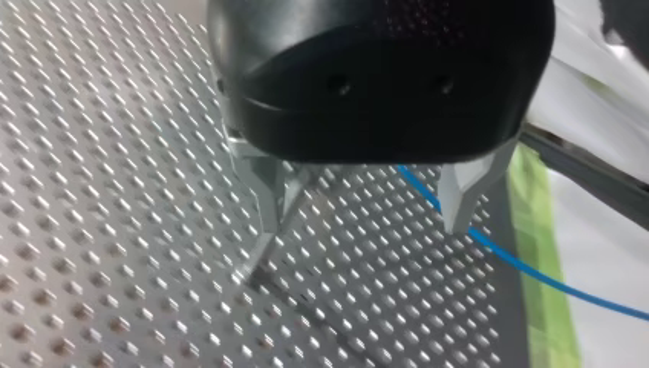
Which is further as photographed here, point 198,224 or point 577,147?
point 577,147

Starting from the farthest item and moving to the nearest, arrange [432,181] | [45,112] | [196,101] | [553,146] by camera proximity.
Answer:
[553,146] > [432,181] > [196,101] > [45,112]

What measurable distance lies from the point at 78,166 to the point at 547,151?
0.502 meters

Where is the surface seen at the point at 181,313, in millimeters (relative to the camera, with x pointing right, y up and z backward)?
(-87, -67, -274)

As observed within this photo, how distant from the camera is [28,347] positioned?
0.234 meters

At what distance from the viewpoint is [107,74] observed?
13.81 inches

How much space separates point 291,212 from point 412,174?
0.667 feet

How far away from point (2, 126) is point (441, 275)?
32.5 cm

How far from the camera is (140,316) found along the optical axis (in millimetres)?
266

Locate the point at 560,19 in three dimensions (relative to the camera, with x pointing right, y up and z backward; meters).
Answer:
(0.439, 0.340, -0.886)

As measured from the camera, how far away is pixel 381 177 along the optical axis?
41.0 centimetres

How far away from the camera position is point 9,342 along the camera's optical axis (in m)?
0.232

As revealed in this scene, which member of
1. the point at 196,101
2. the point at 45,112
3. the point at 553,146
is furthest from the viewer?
the point at 553,146

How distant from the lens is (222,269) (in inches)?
11.81

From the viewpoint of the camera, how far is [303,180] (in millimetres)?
229

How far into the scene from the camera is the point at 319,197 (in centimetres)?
36.7

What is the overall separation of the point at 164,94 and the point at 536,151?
422 mm

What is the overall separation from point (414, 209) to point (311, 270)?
0.399 ft

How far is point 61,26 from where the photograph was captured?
355mm

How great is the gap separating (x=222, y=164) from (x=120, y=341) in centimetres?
14.2

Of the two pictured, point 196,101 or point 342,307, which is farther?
point 196,101

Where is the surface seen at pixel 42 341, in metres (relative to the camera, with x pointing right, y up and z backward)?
(-0.147, -0.073, -0.238)

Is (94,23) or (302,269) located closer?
(302,269)
